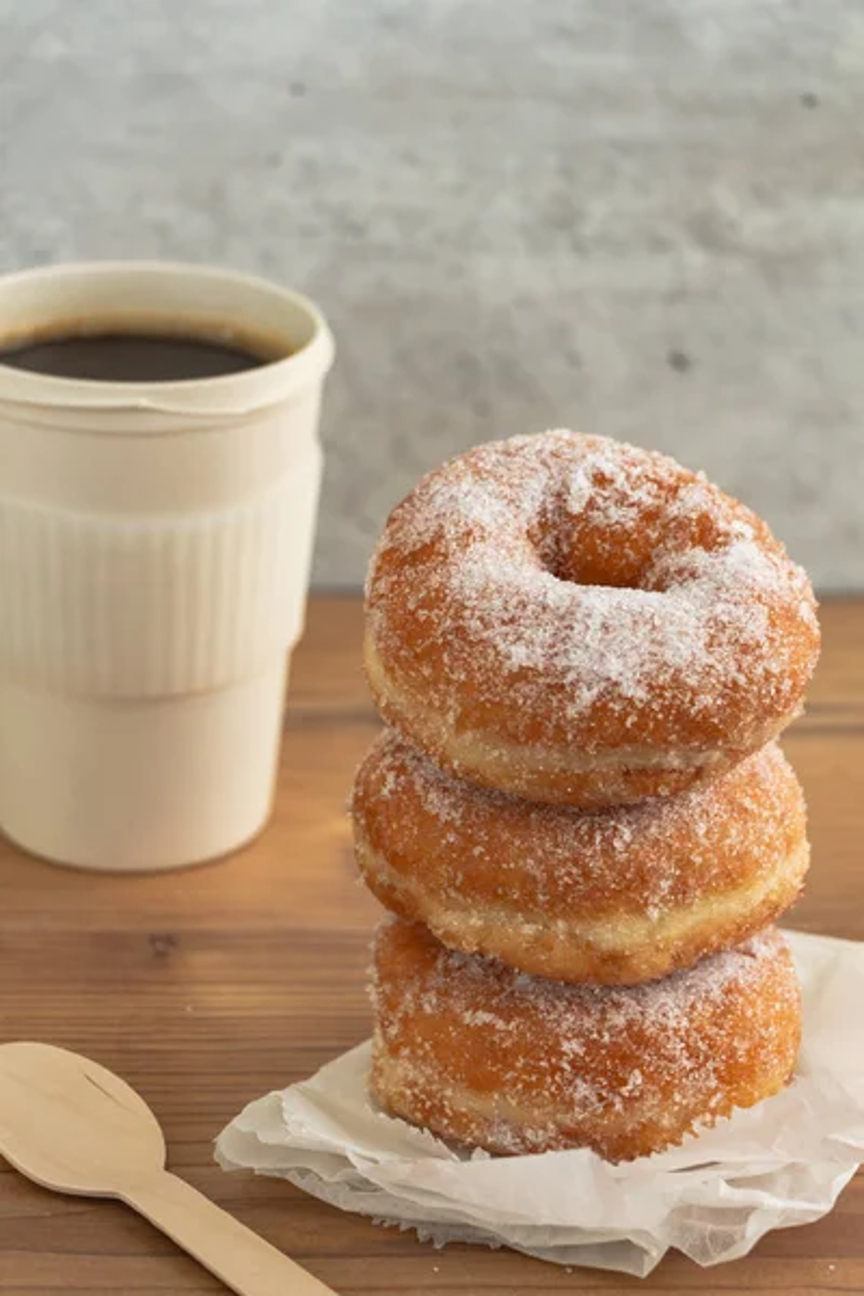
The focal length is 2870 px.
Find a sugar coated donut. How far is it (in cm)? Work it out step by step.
Pixel: (582, 867)
Endpoints: (357, 854), (802, 880)
Size in pixels = sqrt((802 - 357)^2 + (880 - 854)^2) = 446 px
Physical size: about 8.4 cm
Depth = focal length * physical size / size in pixels = 2870 * 8.4 / 446 = 54.1 cm
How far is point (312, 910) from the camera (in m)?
0.664
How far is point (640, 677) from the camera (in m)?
0.515
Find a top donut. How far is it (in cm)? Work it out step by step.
Pixel: (586, 621)
Endpoints: (370, 590), (815, 655)
Size in pixels = sqrt((815 - 370)^2 + (655 - 590)^2) = 450 px
Physical size: about 8.3 cm
Depth = focal length * physical size / size in pixels = 2870 * 8.3 / 450 = 52.9 cm
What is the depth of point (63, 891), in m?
0.671
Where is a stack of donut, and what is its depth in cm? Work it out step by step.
Pixel: (579, 802)
Endpoints: (579, 439), (579, 1145)
Size in pixels = 1145 - 439 = 706 px
Physical size: about 13.3 cm
Depth = focal length * physical size / size in pixels = 2870 * 13.3 / 706 = 54.1 cm
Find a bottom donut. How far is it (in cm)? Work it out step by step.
Pixel: (577, 1046)
Endpoints: (374, 1046), (798, 1046)
Size in pixels = 798 - 374 = 424 px
Physical size: about 8.1 cm
Depth = focal length * physical size / size in pixels = 2870 * 8.1 / 424 = 54.8 cm
